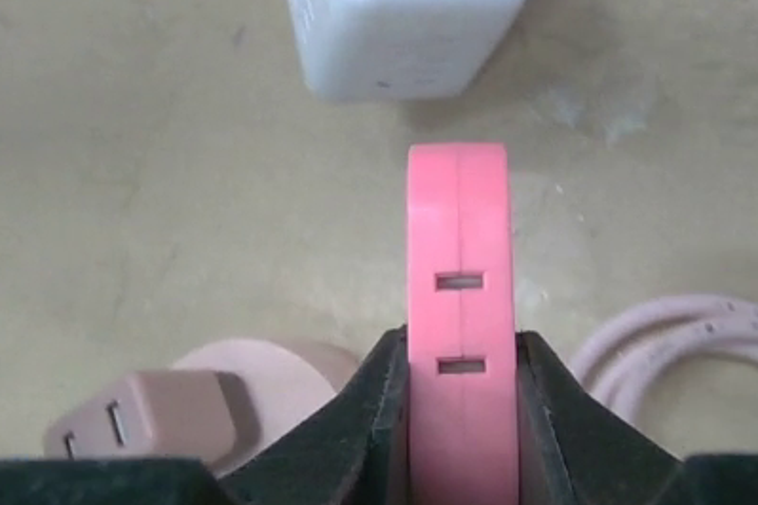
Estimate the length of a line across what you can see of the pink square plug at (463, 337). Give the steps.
Actual size ≈ 1.6 cm
Edge pixels: (407, 339), (513, 336)
Size in the image = √((513 − 407)² + (339 − 336)²) = 106 px
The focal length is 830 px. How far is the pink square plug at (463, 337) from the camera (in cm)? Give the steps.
Distance = focal length × actual size ÷ size in the image = 830 × 1.6 ÷ 106 = 12.5 cm
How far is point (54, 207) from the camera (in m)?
0.355
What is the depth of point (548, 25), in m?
0.276
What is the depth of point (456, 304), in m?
0.125
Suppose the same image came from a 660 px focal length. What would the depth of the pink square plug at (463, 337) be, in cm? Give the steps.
Distance = focal length × actual size ÷ size in the image = 660 × 1.6 ÷ 106 = 10.0 cm
